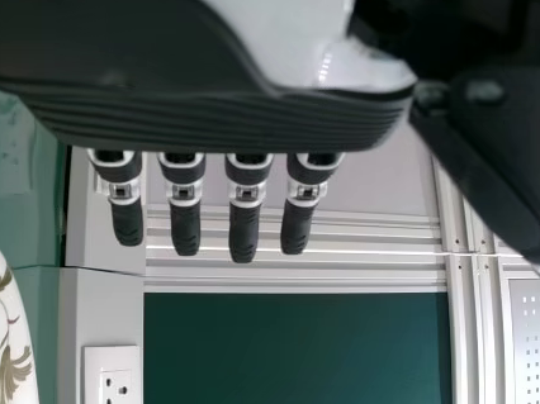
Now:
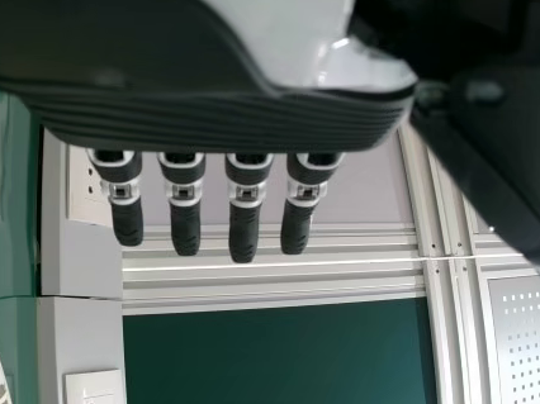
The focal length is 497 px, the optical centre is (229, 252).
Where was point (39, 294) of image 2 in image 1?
[63, 265]
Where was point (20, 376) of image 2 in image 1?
[40, 346]
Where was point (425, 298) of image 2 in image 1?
[446, 293]
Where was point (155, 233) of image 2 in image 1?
hidden
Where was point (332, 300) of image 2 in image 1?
[354, 290]
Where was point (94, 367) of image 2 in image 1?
[113, 342]
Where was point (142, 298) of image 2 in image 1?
[163, 275]
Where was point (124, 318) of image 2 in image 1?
[145, 294]
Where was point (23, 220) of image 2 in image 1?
[51, 189]
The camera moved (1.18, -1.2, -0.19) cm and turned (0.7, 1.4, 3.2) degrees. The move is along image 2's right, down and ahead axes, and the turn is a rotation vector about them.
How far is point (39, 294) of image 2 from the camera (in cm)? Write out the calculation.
Same point in image 1: (63, 265)
Lens distortion: too large to triangulate
Depth ≈ 40.7 cm
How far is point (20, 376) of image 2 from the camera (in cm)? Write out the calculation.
Same point in image 1: (40, 346)
Lens distortion: too large to triangulate
Depth ≈ 33.5 cm
